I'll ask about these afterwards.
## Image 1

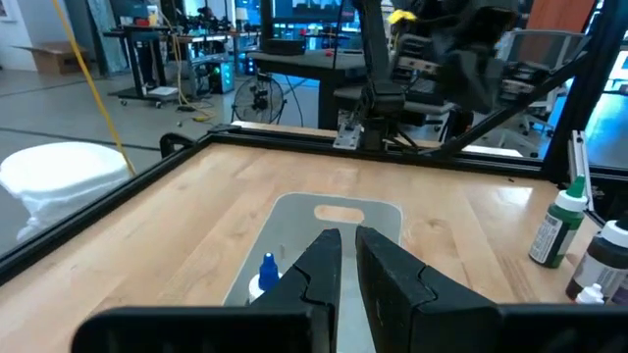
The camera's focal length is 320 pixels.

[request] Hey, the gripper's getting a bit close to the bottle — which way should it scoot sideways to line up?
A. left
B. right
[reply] B
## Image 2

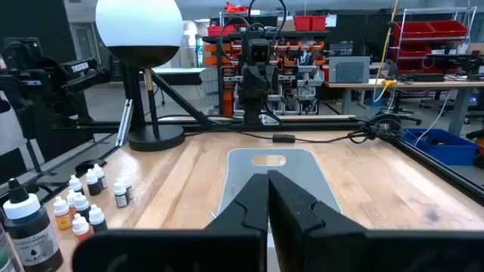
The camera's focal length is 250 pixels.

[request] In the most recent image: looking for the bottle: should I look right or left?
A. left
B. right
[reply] A
